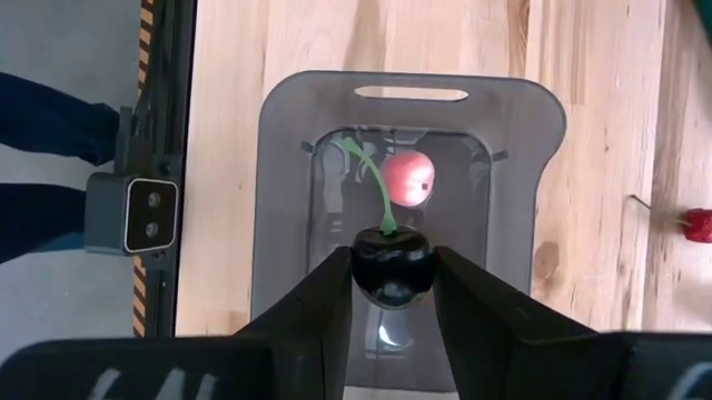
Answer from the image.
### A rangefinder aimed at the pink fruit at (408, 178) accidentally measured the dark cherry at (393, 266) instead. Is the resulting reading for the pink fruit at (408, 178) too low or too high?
Too low

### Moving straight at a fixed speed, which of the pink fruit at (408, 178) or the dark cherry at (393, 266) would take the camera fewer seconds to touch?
The dark cherry

